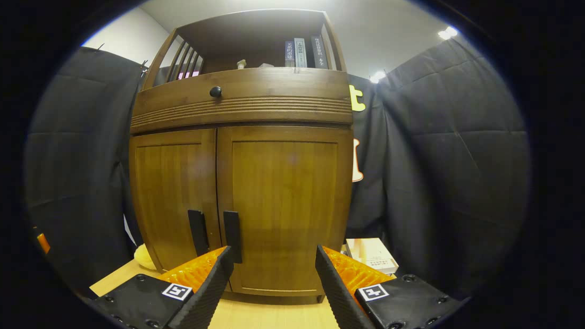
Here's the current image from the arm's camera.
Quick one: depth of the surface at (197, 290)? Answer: 5.9 centimeters.
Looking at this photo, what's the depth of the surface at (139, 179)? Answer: 30.3 centimeters.
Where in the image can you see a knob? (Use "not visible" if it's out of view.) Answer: (215, 92)
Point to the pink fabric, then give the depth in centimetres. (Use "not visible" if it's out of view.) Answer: not visible
